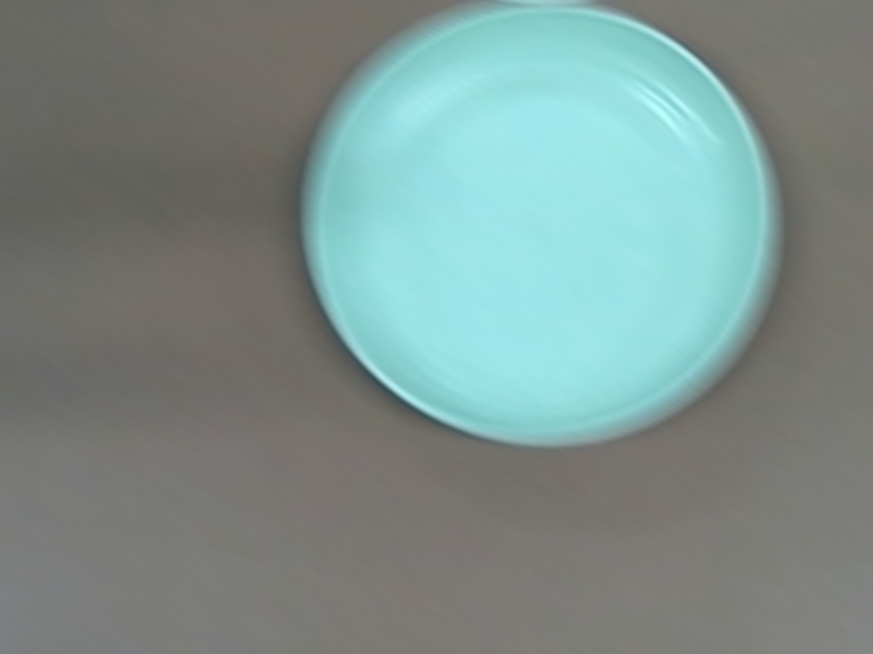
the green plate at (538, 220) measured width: 20 centimetres
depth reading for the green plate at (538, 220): 52 centimetres
